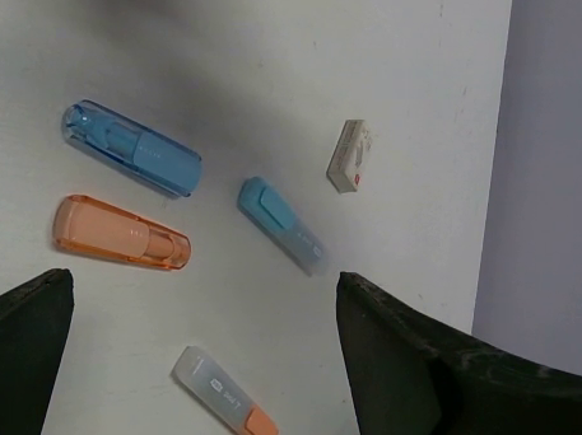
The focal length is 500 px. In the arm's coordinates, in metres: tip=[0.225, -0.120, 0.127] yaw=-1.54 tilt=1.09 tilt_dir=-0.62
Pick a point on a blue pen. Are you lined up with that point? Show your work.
Blue pen: pixel (97, 129)
Going straight down, the gripper lands at: (15, 246)
Gap right in the image ≈ 0.036 m
Gap up in the image ≈ 0.054 m
Image right, in the arm's axes = (cos(yaw), sin(yaw)) = (cos(-1.54), sin(-1.54)) = (0.031, -1.000)
Image up, in the arm's axes = (-sin(yaw), cos(yaw)) = (1.000, 0.031)
Move = gap right * image right + gap up * image up = 0.036 * (0.031, -1.000) + 0.054 * (1.000, 0.031) = (0.055, -0.034) m
Target = tip + move = (0.225, -0.120) + (0.055, -0.034) = (0.280, -0.154) m
Length of the move = sqrt(0.055^2 + (-0.034)^2) = 0.065 m
Lined up (within 0.02 m)? 0.065 >= 0.02, so no
